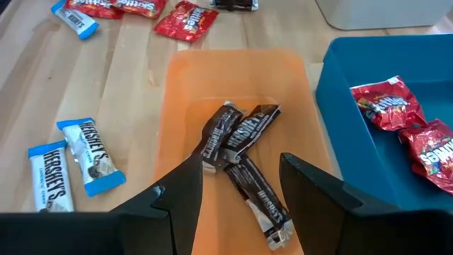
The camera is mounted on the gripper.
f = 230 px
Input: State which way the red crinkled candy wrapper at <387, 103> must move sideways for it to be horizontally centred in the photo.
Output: left
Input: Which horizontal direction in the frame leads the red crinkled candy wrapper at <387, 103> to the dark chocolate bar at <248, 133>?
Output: left
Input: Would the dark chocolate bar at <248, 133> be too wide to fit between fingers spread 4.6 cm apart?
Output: Nope
